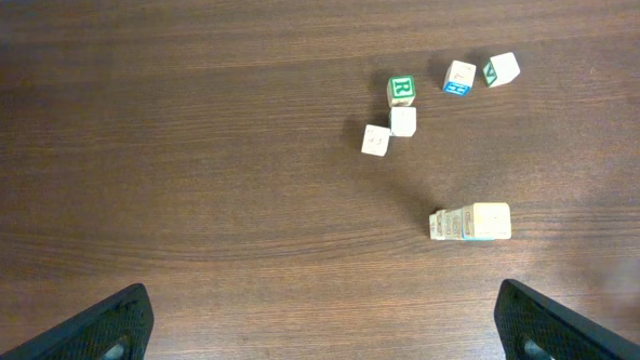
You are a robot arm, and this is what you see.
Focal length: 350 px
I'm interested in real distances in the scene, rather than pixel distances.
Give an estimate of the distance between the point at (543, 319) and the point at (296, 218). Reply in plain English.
The point at (543, 319) and the point at (296, 218) are 39.0 cm apart.
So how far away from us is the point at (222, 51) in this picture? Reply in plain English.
The depth of the point at (222, 51) is 50.6 cm.
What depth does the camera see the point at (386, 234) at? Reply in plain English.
In camera coordinates, the point at (386, 234) has a depth of 44.5 cm.
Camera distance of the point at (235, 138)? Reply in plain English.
Looking through the camera, the point at (235, 138) is about 48.1 cm away.
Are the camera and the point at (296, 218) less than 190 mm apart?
no
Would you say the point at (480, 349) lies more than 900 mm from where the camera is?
no
